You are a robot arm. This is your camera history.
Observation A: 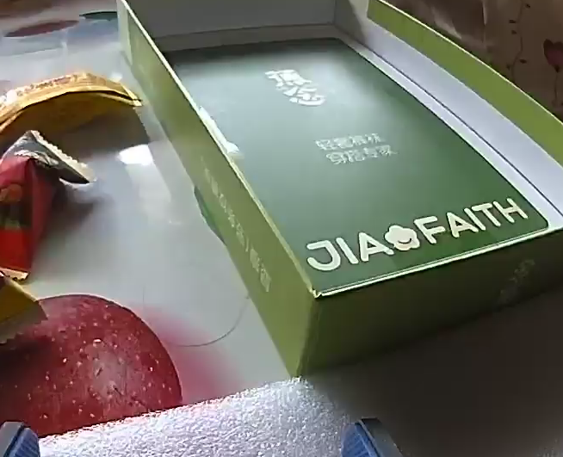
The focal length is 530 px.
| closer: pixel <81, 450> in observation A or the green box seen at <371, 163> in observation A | Pixel <81, 450> in observation A |
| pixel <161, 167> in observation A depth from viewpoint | 20.5 centimeters |
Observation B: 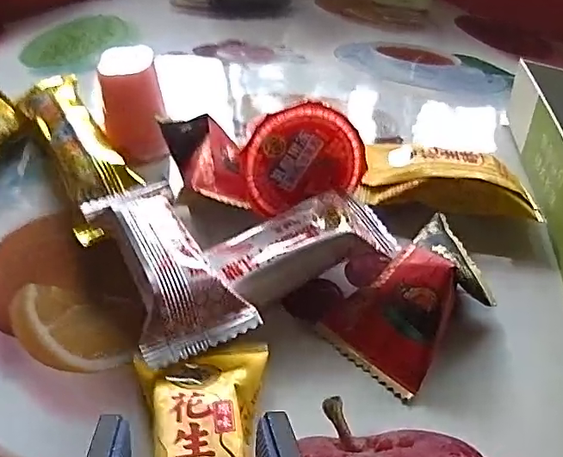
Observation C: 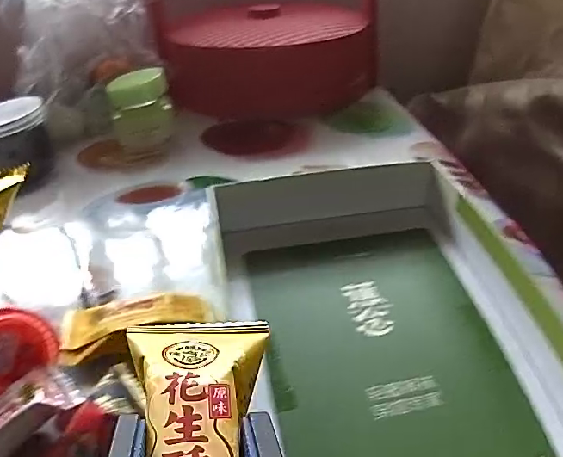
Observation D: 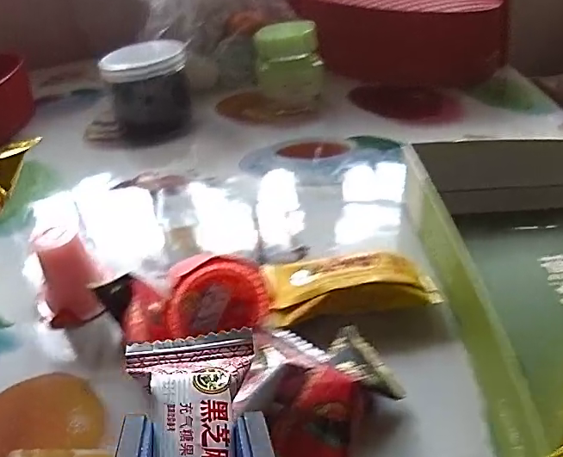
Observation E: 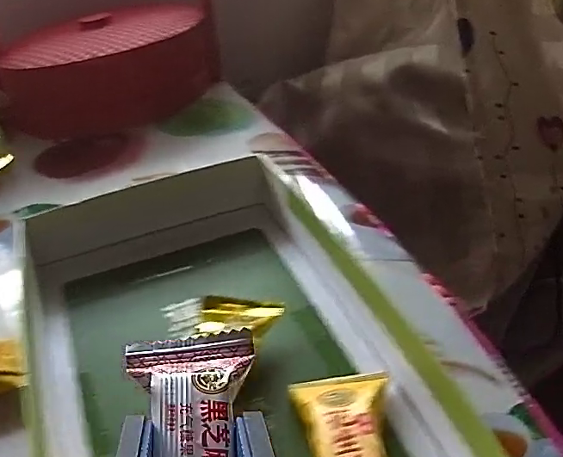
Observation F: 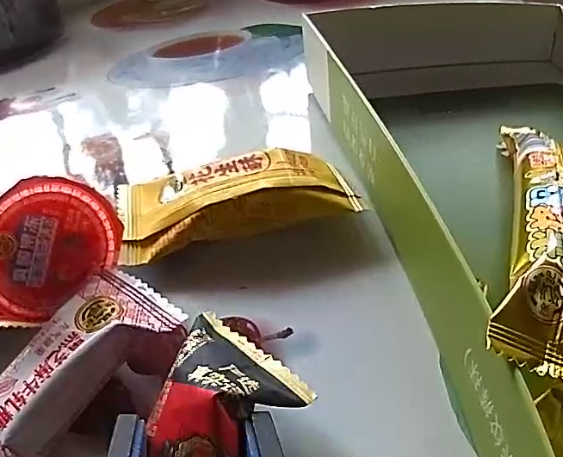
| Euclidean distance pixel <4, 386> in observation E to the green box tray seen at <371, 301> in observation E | 16.9 centimeters |
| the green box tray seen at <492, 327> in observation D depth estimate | 19.0 centimeters |
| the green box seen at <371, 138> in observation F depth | 17.0 centimeters |
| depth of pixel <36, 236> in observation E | 27.8 centimeters |
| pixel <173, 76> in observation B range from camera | 29.2 centimeters |
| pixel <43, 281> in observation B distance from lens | 17.5 centimeters |
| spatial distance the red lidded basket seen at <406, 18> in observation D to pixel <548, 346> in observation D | 31.6 centimeters |
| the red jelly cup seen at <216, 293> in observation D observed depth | 21.5 centimeters |
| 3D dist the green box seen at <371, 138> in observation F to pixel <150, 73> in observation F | 15.3 centimeters |
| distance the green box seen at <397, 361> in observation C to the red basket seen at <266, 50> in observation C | 31.3 centimeters |
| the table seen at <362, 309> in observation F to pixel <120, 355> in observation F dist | 7.2 centimeters |
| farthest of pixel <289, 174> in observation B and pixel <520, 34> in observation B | Pixel <520, 34> in observation B |
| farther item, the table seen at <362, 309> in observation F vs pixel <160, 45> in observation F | Pixel <160, 45> in observation F |
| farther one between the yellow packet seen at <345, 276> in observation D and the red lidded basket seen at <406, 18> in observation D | The red lidded basket |
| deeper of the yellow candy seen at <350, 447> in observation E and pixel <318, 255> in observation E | Pixel <318, 255> in observation E |
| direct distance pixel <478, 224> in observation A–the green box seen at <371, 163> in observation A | 5.1 centimeters |
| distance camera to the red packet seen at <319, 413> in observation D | 18.8 centimeters |
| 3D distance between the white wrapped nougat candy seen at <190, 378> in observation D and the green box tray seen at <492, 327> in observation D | 12.5 centimeters |
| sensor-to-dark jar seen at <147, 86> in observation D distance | 40.1 centimeters |
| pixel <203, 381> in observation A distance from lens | 13.6 centimeters |
